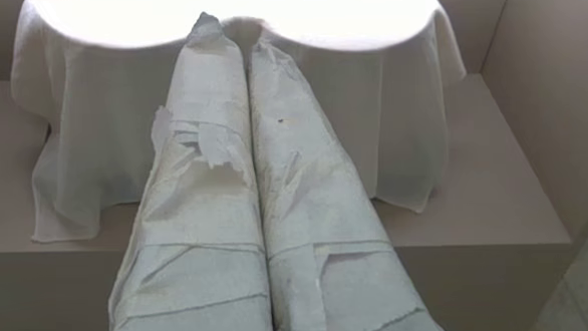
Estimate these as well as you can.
> Find the depth of the spot at pixel <538, 202>. [inches]
37.9 inches
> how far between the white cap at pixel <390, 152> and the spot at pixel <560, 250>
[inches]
No white cap in this image
> Give a pixel on a white cloth, and its distance along the optical axis in inches.
<104, 84>, 29.6 inches
> From where this photo was taken, how far away is the spot at pixel <3, 281>? [inches]
33.6 inches
